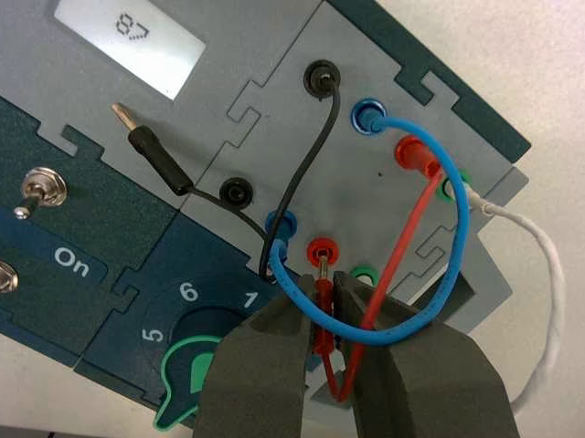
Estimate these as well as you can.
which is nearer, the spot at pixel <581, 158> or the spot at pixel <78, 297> the spot at pixel <78, 297>
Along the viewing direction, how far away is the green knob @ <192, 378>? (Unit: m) around 0.175 metres
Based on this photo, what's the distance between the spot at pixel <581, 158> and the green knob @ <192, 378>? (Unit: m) around 0.265 metres
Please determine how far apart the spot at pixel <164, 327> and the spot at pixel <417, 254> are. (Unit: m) around 0.125 metres
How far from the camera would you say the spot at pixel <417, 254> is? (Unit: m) around 0.173 metres
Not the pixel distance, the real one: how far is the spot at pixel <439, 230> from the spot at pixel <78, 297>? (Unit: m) around 0.168 metres
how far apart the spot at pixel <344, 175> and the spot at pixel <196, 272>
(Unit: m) around 0.079 metres
